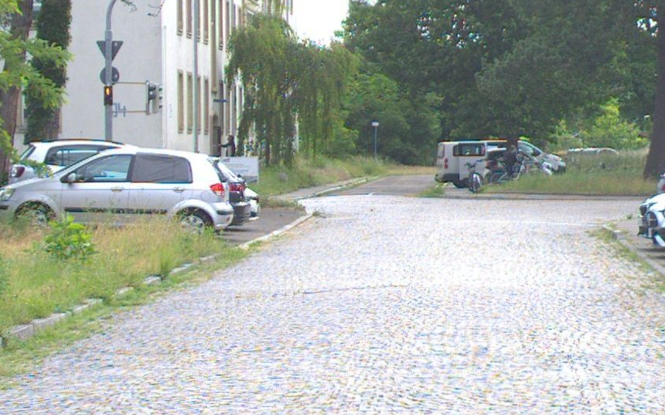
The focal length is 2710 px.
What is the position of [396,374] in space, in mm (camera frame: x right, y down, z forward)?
(434, 1128, 18432)

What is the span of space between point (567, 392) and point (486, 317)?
703 cm

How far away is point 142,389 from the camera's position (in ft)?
57.7

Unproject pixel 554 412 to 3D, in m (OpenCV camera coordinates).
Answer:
(1.32, 1.21, 16.09)

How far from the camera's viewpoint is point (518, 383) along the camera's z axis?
1776 centimetres

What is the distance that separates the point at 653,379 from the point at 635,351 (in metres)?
1.87

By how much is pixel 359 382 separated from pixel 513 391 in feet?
3.65

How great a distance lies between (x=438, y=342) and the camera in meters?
20.8

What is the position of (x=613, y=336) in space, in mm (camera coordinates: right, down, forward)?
(2270, 1037, 21860)

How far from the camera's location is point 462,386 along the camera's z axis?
1744cm

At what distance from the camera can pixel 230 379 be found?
1799 cm

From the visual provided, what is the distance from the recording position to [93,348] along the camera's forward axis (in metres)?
21.7

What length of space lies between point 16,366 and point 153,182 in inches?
888

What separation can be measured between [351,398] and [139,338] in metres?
5.97

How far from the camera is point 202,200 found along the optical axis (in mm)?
42508

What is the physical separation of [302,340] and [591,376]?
11.0 feet

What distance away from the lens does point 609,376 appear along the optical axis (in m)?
18.6

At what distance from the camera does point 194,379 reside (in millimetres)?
18153
